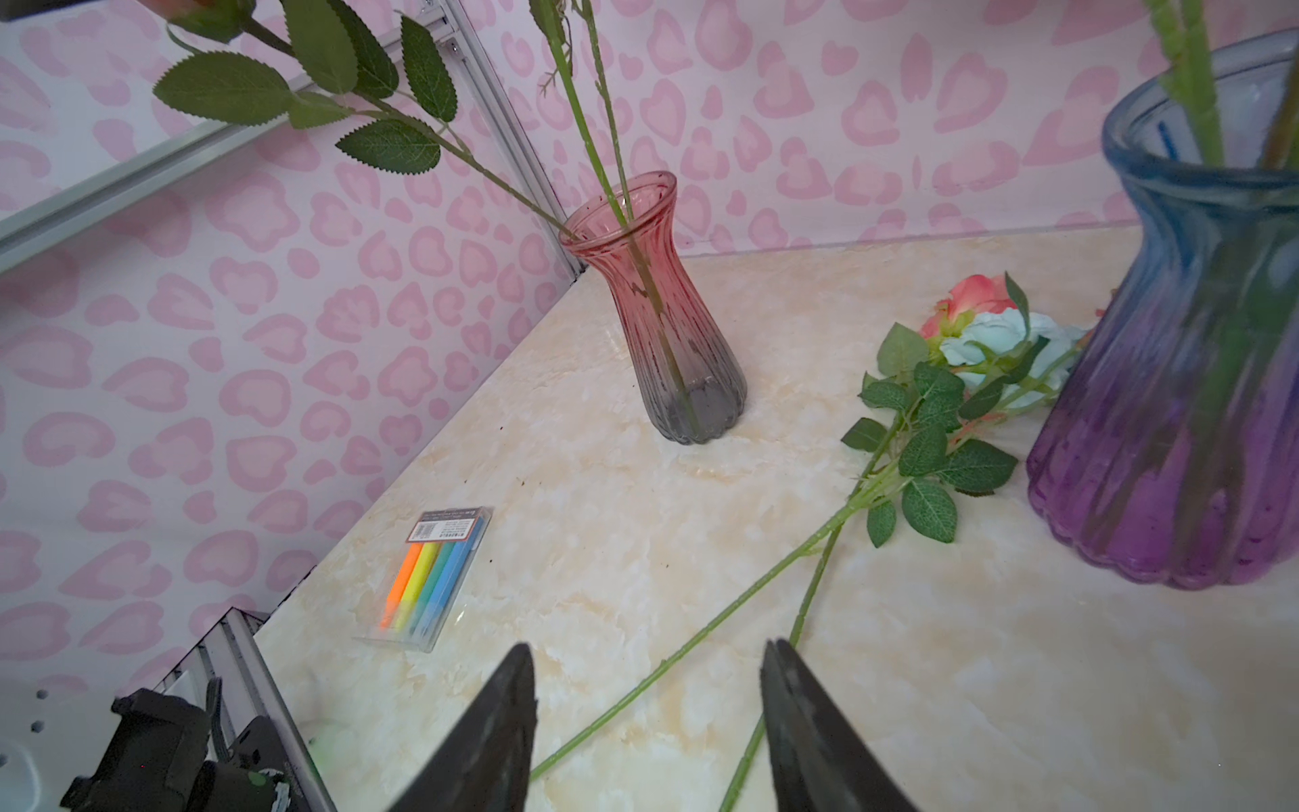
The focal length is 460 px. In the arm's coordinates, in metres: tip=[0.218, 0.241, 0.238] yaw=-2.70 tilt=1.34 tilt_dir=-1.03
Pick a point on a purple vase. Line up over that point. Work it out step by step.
Purple vase: at (1166, 452)
Going straight down, the gripper lands: below the image
Error right in the image ≈ 0.197 m
Error up in the image ≈ 0.099 m
Image right, in the arm's axes = (cos(yaw), sin(yaw)) = (cos(-2.70), sin(-2.70)) = (-0.904, -0.427)
Image up, in the arm's axes = (-sin(yaw), cos(yaw)) = (0.427, -0.904)
Move = error right × image right + error up × image up = 0.197 × (-0.904, -0.427) + 0.099 × (0.427, -0.904) = (-0.136, -0.174) m
Goal = tip + move = (0.218, 0.241) + (-0.136, -0.174) = (0.082, 0.067) m
Distance to move = √((-0.136)² + (-0.174)²) = 0.221 m
Already lined up (within 0.02 m)? 0.221 ≥ 0.02, so no
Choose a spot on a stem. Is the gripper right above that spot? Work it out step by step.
Stem: at (846, 511)
Going straight down, the gripper lands: below the image
Error right in the image ≈ 0.068 m
Error up in the image ≈ 0.163 m
Image right, in the arm's axes = (cos(yaw), sin(yaw)) = (cos(-2.70), sin(-2.70)) = (-0.904, -0.427)
Image up, in the arm's axes = (-sin(yaw), cos(yaw)) = (0.427, -0.904)
Move = error right × image right + error up × image up = 0.068 × (-0.904, -0.427) + 0.163 × (0.427, -0.904) = (0.008, -0.176) m
Goal = tip + move = (0.218, 0.241) + (0.008, -0.176) = (0.226, 0.065) m
Distance to move = √(0.008² + (-0.176)²) = 0.176 m
Lined up (within 0.02 m)? 0.176 ≥ 0.02, so no
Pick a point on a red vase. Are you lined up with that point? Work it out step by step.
Red vase: at (687, 370)
Going straight down, the gripper lands: below the image
Error right in the image ≈ -0.018 m
Error up in the image ≈ 0.283 m
Image right, in the arm's axes = (cos(yaw), sin(yaw)) = (cos(-2.70), sin(-2.70)) = (-0.904, -0.427)
Image up, in the arm's axes = (-sin(yaw), cos(yaw)) = (0.427, -0.904)
Move = error right × image right + error up × image up = -0.018 × (-0.904, -0.427) + 0.283 × (0.427, -0.904) = (0.137, -0.248) m
Goal = tip + move = (0.218, 0.241) + (0.137, -0.248) = (0.355, -0.007) m
Distance to move = √(0.137² + (-0.248)²) = 0.283 m
Lined up (within 0.02 m)? 0.283 ≥ 0.02, so no
